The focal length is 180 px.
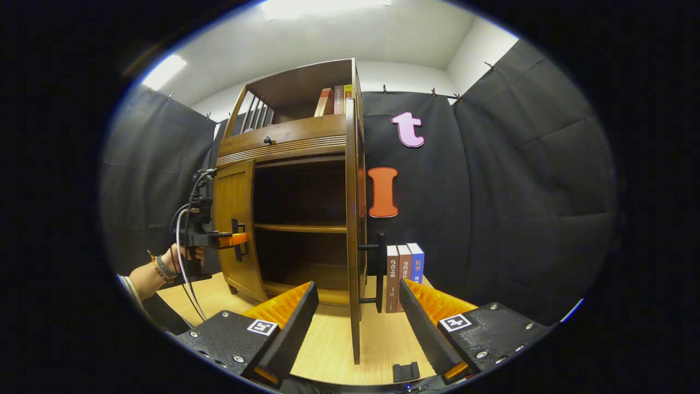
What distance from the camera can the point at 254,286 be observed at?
412mm

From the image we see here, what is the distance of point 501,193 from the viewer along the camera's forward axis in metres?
0.629

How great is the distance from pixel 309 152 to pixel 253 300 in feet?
2.045

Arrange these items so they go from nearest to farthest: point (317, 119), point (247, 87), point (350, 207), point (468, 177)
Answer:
point (350, 207)
point (317, 119)
point (247, 87)
point (468, 177)

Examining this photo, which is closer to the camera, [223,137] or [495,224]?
[223,137]

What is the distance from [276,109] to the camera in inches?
30.06

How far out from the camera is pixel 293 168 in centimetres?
49.5

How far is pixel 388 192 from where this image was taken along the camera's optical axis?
0.858m

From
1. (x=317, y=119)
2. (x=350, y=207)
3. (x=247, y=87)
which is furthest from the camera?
(x=247, y=87)

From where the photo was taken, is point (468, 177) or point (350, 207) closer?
point (350, 207)

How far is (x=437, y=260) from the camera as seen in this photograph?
0.804 m

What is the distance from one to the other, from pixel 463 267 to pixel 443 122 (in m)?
0.936

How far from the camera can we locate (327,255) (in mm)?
708

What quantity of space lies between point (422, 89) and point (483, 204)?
0.922 m

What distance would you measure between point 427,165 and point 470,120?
18.21 inches

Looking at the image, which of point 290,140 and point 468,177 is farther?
point 468,177

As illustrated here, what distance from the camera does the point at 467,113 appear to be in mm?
770

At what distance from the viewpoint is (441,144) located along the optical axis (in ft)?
2.716

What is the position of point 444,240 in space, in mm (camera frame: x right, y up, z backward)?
(481, -231, -802)

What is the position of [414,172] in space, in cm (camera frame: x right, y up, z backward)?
(32.0, 16.9, -84.6)

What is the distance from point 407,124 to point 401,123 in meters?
0.035

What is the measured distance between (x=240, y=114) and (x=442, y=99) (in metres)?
1.416

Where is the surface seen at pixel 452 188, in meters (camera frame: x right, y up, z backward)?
(0.525, 0.075, -0.805)
